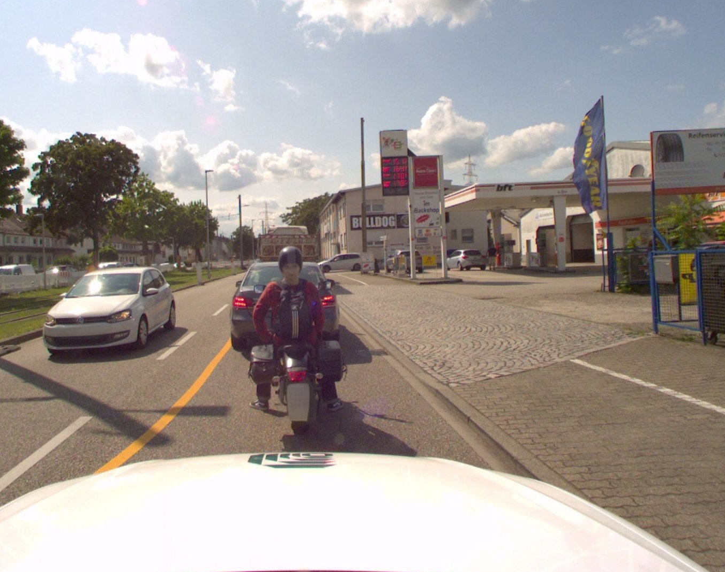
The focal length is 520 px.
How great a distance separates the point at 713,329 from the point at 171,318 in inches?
377

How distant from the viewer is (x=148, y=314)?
908cm

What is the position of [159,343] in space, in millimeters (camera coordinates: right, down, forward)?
(-3777, 1052, 9170)

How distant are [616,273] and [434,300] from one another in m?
5.92

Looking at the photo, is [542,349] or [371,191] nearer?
[542,349]

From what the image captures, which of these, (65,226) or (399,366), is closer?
(399,366)

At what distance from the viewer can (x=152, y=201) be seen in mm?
53326

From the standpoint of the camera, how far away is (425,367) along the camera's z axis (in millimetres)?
7170

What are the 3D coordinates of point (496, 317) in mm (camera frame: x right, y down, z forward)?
(2731, 619, 11649)

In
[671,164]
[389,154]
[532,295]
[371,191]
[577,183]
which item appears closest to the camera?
[671,164]

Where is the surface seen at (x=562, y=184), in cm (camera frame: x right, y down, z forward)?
(1056, -554, 3004)

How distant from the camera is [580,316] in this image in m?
11.4

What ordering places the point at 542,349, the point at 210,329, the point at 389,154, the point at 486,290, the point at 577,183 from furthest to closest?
1. the point at 389,154
2. the point at 486,290
3. the point at 577,183
4. the point at 210,329
5. the point at 542,349

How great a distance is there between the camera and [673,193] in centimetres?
900

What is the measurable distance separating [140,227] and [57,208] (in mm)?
14074

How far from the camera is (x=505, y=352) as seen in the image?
8000mm

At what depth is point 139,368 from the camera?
7067 mm

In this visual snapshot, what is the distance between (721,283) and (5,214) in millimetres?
29038

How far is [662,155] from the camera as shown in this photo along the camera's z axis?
8.92 metres

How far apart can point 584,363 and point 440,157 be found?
20.3m

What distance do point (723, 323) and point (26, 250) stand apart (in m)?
70.6

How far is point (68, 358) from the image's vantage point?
802 cm

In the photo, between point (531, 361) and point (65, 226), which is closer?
point (531, 361)
